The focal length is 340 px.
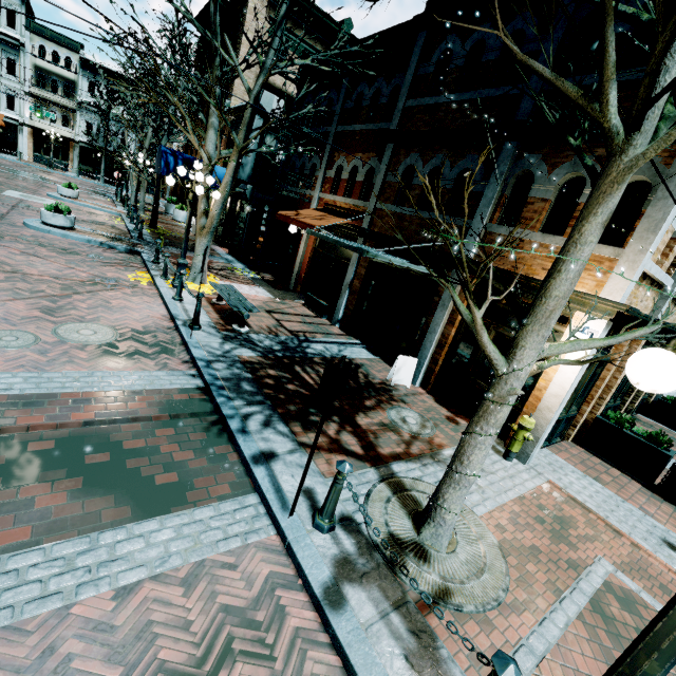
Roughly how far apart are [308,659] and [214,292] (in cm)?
1027

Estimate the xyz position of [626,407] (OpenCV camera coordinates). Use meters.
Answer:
(9.22, 2.21, 10.79)

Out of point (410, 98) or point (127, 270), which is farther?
point (127, 270)

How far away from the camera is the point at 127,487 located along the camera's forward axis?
3.74 metres

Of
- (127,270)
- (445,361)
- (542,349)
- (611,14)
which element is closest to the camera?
(611,14)

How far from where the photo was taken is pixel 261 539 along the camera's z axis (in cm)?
363

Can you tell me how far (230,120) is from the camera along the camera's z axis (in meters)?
19.3

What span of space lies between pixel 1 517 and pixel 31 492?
0.30 meters

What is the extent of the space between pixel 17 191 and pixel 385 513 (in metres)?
24.3

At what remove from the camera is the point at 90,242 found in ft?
41.6

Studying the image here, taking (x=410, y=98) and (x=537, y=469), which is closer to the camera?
(x=537, y=469)

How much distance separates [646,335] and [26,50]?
51.0 metres

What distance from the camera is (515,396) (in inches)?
142

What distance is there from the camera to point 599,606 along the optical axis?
404 cm

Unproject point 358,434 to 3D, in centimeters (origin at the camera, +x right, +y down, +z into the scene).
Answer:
(36, 169, 591)

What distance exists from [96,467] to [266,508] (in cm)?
199

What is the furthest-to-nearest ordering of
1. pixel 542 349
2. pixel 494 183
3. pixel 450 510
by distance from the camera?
pixel 494 183, pixel 450 510, pixel 542 349

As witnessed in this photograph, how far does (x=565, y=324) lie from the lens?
650cm

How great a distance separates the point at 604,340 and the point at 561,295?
0.70m

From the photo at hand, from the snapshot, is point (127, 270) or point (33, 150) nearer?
point (127, 270)

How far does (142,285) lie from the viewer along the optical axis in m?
10.1

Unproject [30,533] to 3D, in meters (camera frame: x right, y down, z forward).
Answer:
(-2.75, 1.75, 3.02)

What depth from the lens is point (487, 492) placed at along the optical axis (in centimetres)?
542
